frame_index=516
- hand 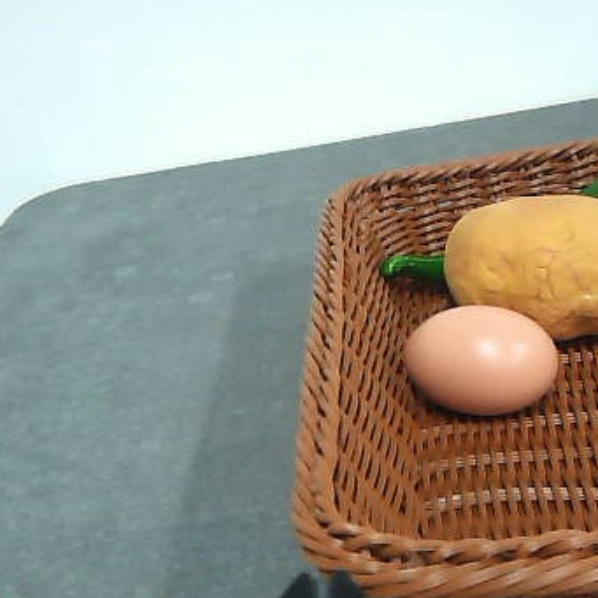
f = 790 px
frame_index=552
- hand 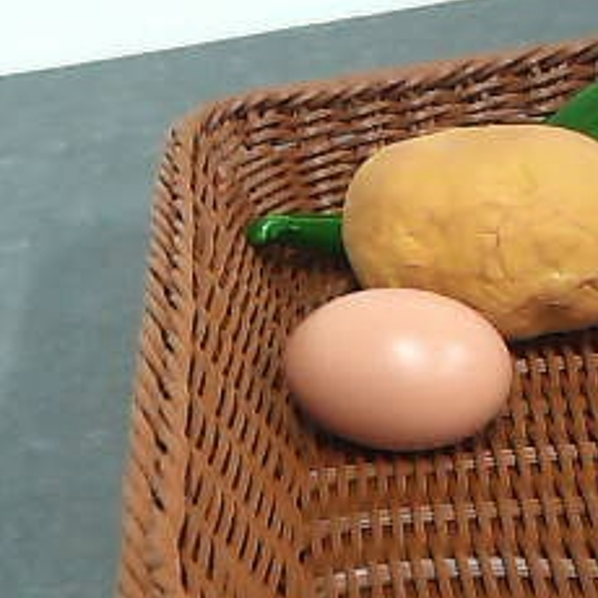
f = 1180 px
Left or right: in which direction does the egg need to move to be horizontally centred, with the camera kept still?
left
